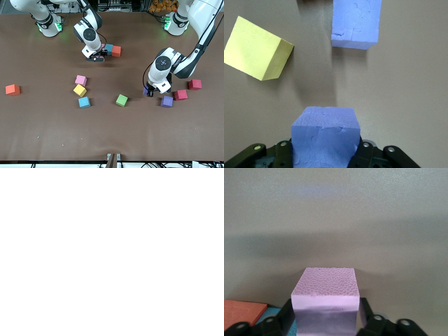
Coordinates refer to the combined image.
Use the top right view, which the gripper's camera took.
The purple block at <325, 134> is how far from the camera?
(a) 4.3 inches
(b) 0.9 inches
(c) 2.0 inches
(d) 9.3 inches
a
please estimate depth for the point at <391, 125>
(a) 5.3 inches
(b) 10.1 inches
b
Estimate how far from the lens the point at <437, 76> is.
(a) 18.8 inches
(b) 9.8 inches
b
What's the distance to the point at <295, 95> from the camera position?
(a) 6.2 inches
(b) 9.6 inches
b
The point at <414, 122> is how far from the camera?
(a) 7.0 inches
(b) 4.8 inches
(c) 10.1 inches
c
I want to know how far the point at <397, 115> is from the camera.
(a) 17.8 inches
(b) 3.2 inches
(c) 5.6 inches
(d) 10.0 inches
d
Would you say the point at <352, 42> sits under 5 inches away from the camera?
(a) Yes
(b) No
b
